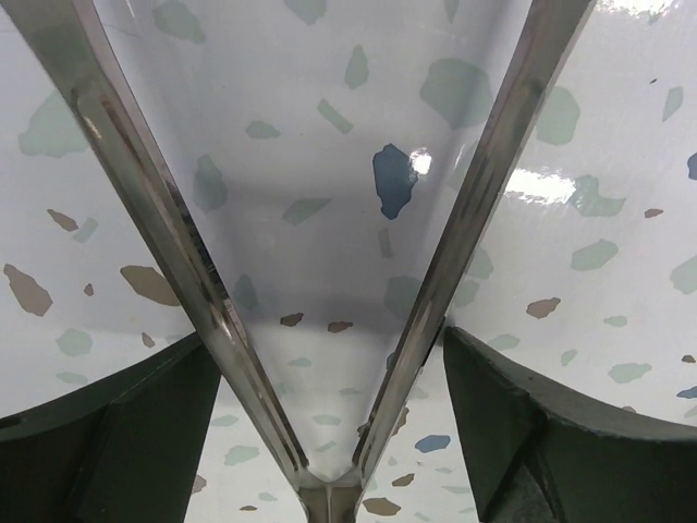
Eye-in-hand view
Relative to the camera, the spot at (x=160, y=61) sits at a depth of 10 cm.
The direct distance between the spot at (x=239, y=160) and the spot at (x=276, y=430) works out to 11 cm.
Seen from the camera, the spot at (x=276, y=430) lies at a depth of 17 cm.
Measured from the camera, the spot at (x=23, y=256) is 13 cm away.
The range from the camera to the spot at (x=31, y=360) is 16 cm.
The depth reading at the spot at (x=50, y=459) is 6 cm.
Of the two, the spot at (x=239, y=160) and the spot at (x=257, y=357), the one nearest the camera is the spot at (x=239, y=160).
